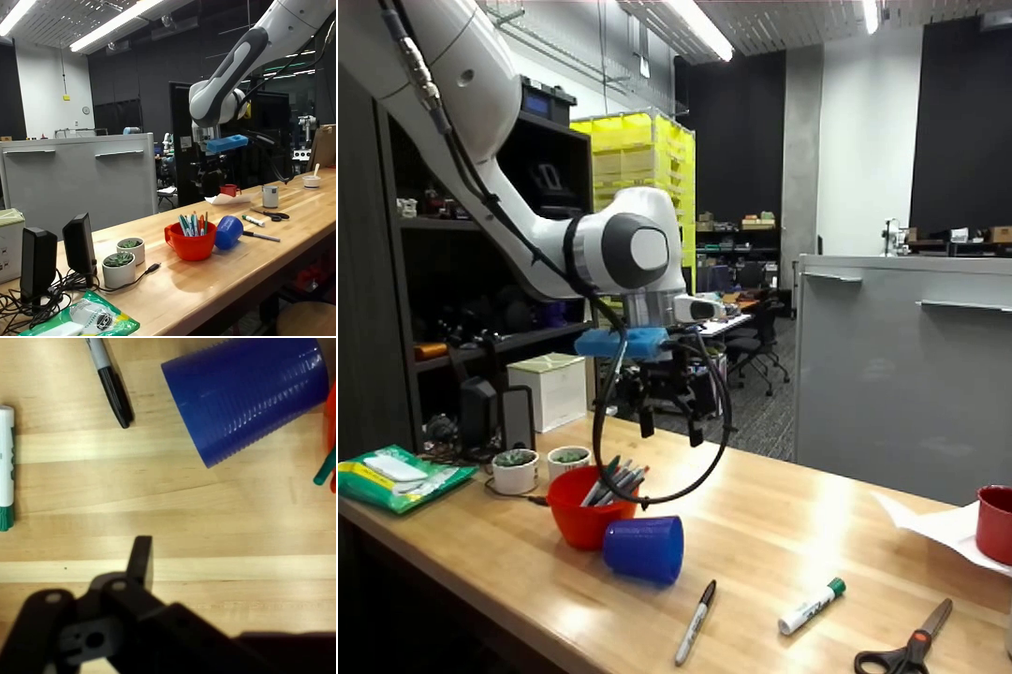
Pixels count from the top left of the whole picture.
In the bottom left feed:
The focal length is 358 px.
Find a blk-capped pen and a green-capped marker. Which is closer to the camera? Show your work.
Blk-capped pen: pixel (109, 383), depth: about 28.8 cm
Green-capped marker: pixel (2, 464), depth: about 31.8 cm
Depths: 28.8 < 31.8
Closer: blk-capped pen
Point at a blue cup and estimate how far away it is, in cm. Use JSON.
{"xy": [247, 394], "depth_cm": 22.7}
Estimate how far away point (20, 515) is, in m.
0.353
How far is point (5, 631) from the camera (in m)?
0.413
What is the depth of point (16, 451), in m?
0.329
